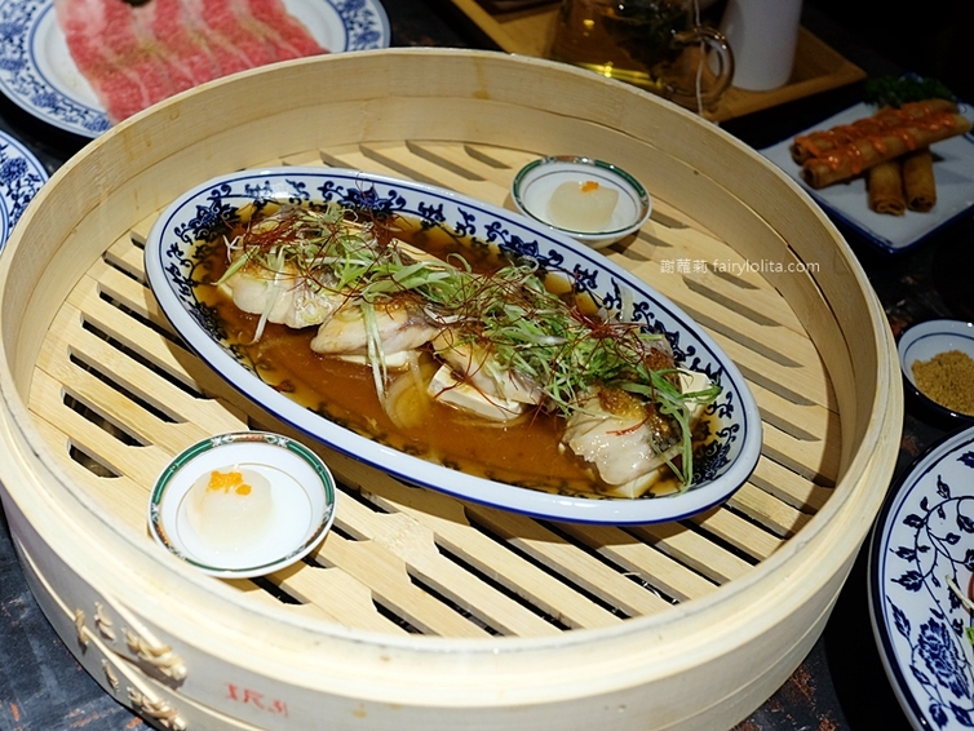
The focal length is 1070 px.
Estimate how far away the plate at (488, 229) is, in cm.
57.3
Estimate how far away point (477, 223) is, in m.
0.554
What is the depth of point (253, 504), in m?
0.488
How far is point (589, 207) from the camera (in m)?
0.663
